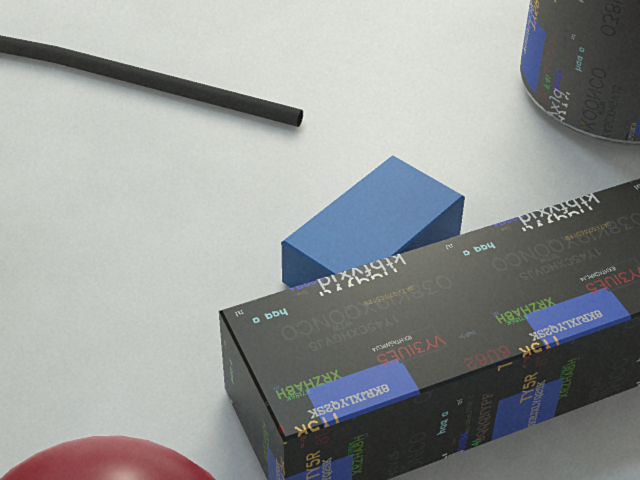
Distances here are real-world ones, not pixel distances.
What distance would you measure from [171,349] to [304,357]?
0.061 m

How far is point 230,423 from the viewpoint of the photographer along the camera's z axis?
32.9 cm

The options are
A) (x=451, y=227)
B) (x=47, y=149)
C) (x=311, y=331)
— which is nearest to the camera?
(x=311, y=331)

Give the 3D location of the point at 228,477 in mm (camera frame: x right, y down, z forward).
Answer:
(-24, 63, 316)

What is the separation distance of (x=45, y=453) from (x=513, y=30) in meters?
0.275

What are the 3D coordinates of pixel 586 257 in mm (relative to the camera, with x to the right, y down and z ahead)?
(73, 5, 325)

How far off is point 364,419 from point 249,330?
3.9cm

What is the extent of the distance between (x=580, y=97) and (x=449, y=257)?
10.6 cm

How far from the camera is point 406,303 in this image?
313 mm

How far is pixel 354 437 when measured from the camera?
294 mm

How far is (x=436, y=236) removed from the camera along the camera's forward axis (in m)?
0.365

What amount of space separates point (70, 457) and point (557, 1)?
0.228 metres

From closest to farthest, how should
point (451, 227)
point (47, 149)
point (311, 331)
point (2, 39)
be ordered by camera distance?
1. point (311, 331)
2. point (451, 227)
3. point (47, 149)
4. point (2, 39)

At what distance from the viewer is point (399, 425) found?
299mm

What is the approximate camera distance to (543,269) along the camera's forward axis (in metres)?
0.322

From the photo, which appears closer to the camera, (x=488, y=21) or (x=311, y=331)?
(x=311, y=331)

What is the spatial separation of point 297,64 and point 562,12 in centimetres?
10.3

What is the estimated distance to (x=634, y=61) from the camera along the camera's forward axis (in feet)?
1.255

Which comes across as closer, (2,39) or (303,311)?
(303,311)

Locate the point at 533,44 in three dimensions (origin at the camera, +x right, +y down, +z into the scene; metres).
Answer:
(0.074, -0.067, 0.412)

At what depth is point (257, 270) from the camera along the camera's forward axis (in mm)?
369

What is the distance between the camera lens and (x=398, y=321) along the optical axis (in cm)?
30.9
